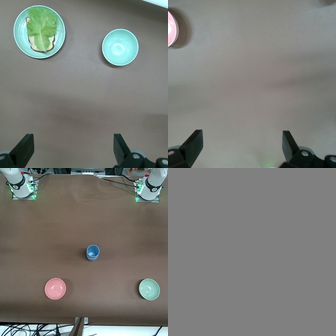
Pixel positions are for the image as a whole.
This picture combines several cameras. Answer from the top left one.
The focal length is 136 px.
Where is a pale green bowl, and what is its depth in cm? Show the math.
Pixel: (120, 47)
Edge pixels: (102, 47), (138, 47)
Size in pixels = 138 - 102 = 36 px
Actual size: about 13.6 cm
Distance = focal length * actual size / size in pixels = 136 * 13.6 / 36 = 51.4 cm
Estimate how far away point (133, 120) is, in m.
0.574
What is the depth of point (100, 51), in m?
0.548
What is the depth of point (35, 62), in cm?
54.9
